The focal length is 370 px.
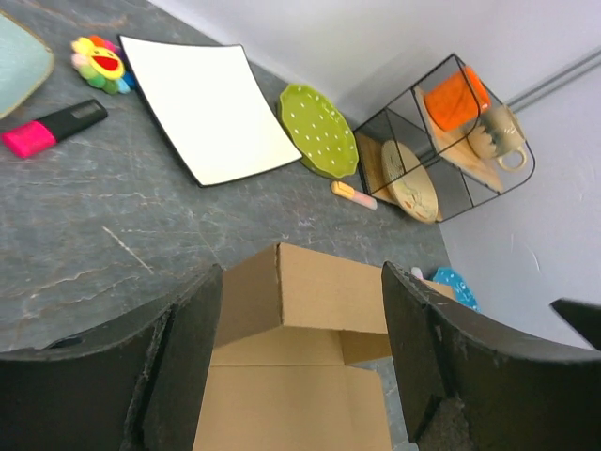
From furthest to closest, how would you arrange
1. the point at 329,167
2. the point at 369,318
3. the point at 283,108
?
the point at 329,167 > the point at 283,108 > the point at 369,318

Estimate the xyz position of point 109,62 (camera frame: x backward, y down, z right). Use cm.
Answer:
(-41.9, -18.9, -22.6)

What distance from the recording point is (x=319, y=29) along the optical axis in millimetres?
633

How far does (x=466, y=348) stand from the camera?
7.4 cm

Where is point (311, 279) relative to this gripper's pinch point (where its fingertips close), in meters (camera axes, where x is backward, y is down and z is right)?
(-0.120, 0.020, 0.006)

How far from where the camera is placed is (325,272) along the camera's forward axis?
0.282 m

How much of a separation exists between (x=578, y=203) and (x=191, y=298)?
85.8cm

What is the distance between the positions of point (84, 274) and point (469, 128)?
734 millimetres

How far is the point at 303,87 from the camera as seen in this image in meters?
0.684

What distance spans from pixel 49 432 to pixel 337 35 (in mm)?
708

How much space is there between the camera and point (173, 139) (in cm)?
43.9

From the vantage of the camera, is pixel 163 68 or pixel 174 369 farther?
pixel 163 68

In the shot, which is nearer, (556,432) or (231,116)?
(556,432)

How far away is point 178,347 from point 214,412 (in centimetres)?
30.8

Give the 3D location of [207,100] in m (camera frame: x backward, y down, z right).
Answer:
(-0.507, -0.175, -0.136)

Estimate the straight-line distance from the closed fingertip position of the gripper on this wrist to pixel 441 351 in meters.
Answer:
0.072

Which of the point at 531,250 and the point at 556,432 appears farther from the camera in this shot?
the point at 531,250

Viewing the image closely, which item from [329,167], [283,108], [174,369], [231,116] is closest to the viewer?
[174,369]

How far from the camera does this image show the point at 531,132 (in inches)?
32.40

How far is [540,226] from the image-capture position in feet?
2.543

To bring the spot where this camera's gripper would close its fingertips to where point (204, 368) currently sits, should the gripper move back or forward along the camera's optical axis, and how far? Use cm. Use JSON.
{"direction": "back", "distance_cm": 2.6}

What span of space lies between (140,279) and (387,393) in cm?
39.4

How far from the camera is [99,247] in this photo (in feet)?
1.152

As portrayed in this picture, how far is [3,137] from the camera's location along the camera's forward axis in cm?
32.3

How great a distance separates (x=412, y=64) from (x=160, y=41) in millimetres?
478

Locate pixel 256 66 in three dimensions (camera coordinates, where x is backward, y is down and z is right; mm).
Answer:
(-650, -285, -86)

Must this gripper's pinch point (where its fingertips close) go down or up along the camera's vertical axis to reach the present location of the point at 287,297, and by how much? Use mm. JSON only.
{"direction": "down", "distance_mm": 29}
